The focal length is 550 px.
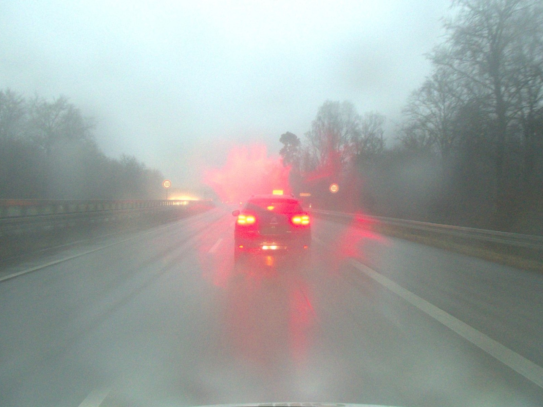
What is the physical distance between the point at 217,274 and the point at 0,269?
4898 mm

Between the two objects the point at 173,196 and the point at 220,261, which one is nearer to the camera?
the point at 220,261

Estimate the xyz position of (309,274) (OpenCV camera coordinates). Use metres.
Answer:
(0.80, 1.44, 11.62)

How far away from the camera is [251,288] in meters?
11.3

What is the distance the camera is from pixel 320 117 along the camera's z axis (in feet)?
156

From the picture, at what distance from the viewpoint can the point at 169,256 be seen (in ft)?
155

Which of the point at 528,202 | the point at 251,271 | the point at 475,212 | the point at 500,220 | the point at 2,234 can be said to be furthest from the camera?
the point at 475,212

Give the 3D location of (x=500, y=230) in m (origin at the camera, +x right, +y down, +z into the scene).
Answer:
(9.68, 1.10, 23.15)

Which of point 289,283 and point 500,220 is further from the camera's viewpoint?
point 500,220

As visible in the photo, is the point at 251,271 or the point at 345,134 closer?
the point at 251,271

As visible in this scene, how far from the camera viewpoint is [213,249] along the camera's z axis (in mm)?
11526

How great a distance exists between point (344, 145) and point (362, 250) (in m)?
8.88

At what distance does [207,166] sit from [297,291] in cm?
3704

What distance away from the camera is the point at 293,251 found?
1152 centimetres

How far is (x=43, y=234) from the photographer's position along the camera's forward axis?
1858 centimetres

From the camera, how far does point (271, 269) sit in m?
11.4

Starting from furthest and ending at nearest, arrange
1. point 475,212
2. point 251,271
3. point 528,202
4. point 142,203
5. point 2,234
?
point 142,203 → point 475,212 → point 528,202 → point 2,234 → point 251,271

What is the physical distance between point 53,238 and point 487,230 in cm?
1769

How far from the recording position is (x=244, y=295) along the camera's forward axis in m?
11.4

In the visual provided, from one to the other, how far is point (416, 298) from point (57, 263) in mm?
8643

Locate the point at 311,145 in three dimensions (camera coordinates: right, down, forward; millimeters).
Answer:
(3500, -4809, 47826)

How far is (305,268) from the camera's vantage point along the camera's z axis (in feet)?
38.0

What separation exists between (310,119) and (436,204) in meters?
13.1
